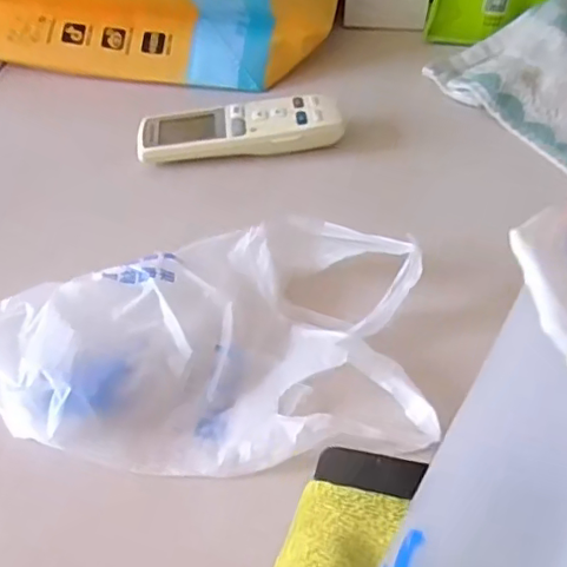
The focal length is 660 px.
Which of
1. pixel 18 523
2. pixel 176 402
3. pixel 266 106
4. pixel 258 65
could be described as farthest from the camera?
pixel 258 65

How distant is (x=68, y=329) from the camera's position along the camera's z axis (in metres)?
0.338

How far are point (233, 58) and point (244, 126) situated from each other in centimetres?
10.9

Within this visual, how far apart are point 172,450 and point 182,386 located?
0.034m

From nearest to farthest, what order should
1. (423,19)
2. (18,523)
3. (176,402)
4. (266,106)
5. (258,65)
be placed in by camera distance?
(18,523), (176,402), (266,106), (258,65), (423,19)

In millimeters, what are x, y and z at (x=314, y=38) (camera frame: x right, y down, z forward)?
(27, -214, 589)

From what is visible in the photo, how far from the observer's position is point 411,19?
648 millimetres

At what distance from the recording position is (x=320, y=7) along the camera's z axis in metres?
0.577

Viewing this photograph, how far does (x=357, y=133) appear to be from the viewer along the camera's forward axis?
49.9cm

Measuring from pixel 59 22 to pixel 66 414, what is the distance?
411 millimetres

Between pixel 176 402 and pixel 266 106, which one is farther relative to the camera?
pixel 266 106

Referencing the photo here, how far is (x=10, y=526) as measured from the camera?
11.73 inches

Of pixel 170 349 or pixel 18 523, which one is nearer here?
pixel 18 523

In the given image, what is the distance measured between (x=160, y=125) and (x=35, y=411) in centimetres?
26.6

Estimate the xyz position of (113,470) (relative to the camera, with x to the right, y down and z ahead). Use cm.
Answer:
(-8.2, 9.0, 31.4)

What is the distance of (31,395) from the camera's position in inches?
12.81

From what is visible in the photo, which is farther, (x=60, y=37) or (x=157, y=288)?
(x=60, y=37)

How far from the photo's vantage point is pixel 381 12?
64.7 cm

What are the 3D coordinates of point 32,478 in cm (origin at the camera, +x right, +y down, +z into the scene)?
(-11.9, 9.2, 30.8)

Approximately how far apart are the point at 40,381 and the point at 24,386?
11mm

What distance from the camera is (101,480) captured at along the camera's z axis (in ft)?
1.020

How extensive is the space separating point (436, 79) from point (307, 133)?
156 mm

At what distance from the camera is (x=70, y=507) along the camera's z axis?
30.4cm
